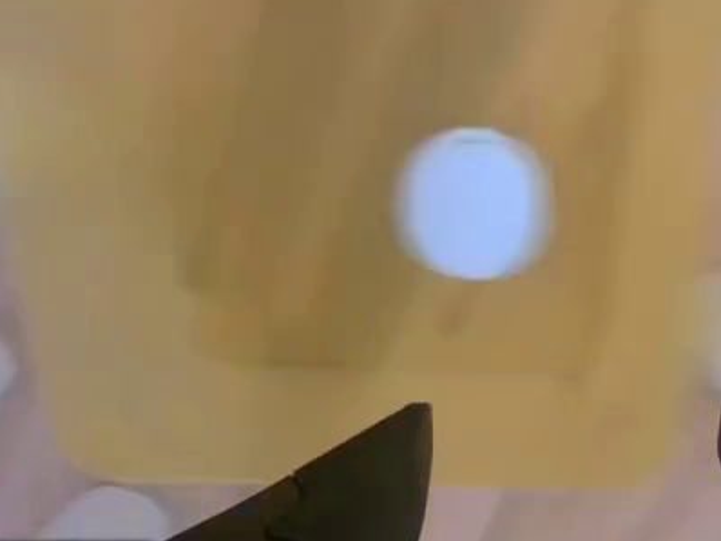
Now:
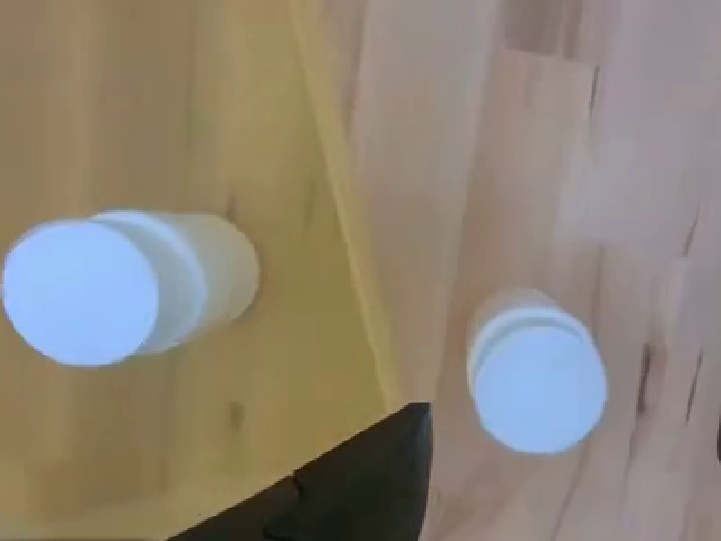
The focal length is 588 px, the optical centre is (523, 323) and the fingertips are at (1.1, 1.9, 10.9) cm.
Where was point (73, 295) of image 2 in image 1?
[459, 215]
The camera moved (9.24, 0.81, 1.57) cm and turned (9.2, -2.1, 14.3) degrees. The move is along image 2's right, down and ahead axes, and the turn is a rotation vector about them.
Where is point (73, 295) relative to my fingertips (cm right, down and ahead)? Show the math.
Match in image 1: (459, 215)
Lens distortion: small
Without the rotation = (459, 215) rotated by (-9.2, 2.1, -14.3) degrees = (469, 326)
Disparity in x = 469 - 73 = 396 px
Pixels from centre = 469 - 523 = -54 px
Depth = (focal length * move right - pixels from centre * move ahead) / disparity = (588 * 9.24 - (-54) * 1.57) / 396 = (5433.12 - (-84.78)) / 396 = 5517.9 / 396 = 13.9 cm
Right of the camera: about -10.8 cm
Down from the camera: about -0.7 cm
From the fingertips = (right, down, depth) - fingertips = (-10.8, -0.7, 13.9) - (1.1, 1.9, 10.9) = (-11.9, -2.6, 3.0) cm
Would the fingertips close on that exact spot? no
